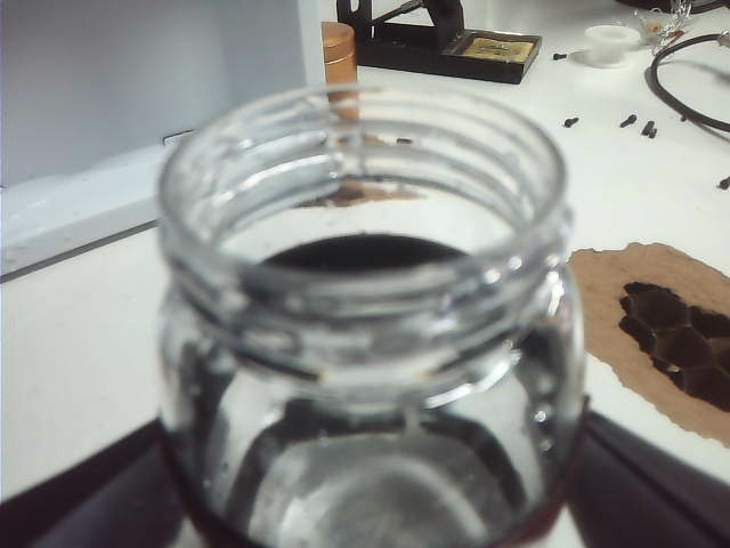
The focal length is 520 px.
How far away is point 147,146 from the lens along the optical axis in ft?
0.90

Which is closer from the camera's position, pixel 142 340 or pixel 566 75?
pixel 142 340

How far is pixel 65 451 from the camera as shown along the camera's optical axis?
0.20m

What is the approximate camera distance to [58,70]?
0.23 m

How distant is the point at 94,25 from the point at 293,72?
0.09 m

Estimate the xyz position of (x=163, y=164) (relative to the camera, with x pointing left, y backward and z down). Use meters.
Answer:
(0.116, -0.285, -0.061)

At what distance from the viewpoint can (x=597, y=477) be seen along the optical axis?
8.0cm

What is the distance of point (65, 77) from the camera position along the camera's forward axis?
230 mm

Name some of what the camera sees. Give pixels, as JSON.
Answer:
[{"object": "glass", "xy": [365, 285]}]

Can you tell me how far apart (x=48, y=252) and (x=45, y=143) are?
53mm

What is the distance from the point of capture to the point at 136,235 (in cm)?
28.7

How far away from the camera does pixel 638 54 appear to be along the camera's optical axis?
17.57 inches

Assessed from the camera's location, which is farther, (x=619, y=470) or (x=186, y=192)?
(x=186, y=192)

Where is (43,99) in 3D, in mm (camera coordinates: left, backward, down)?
(147, -230, -78)

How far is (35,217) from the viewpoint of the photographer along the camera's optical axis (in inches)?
10.31

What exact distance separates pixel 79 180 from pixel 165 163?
1.69 inches

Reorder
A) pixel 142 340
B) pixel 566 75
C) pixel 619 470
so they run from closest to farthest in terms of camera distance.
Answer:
pixel 619 470, pixel 142 340, pixel 566 75

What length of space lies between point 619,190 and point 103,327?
0.921 ft
